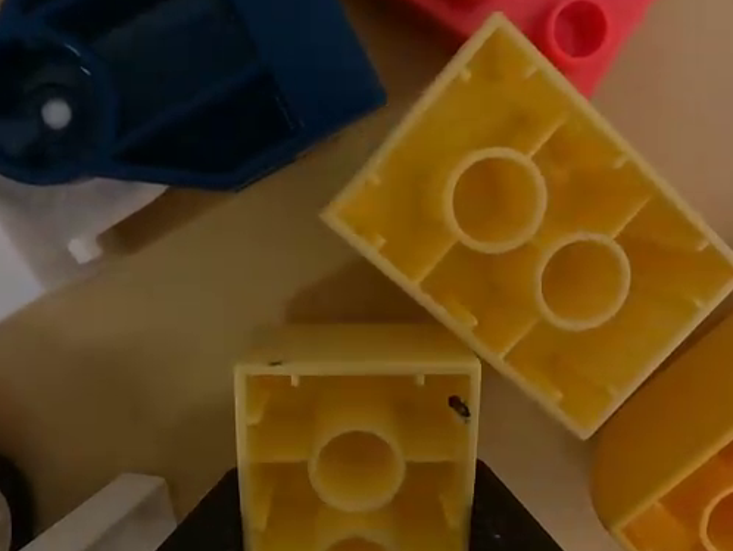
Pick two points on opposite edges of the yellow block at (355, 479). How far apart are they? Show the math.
Real size ≈ 3.0 cm
Endpoints: (239, 479), (473, 479)
Size in the image = 473 − 239 = 234 px
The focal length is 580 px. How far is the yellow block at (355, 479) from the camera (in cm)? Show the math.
Depth = focal length × real size / size in the image = 580 × 3.0 / 234 = 7.4 cm
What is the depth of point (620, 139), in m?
0.070
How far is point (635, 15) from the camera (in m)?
0.079
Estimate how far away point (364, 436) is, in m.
0.077
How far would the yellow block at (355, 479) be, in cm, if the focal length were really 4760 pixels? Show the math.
Depth = focal length × real size / size in the image = 4760 × 3.0 / 234 = 61.0 cm
